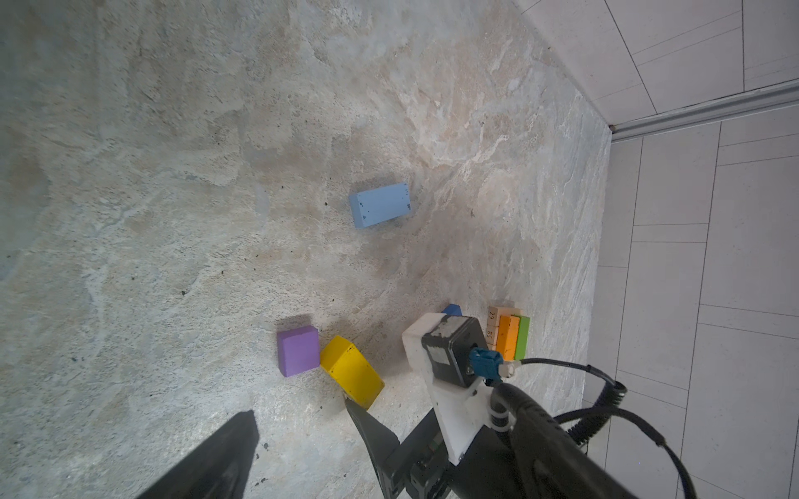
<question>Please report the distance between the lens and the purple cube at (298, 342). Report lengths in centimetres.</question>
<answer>21.8 centimetres</answer>
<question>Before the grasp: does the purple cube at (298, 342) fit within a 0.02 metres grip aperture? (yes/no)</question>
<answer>no</answer>
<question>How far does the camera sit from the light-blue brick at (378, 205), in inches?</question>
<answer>10.1 inches</answer>
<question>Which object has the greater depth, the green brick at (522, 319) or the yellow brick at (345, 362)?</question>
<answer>the green brick</answer>
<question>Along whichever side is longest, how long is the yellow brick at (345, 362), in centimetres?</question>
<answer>6.2 centimetres</answer>
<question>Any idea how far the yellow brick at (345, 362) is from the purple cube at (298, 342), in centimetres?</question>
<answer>4.2 centimetres</answer>
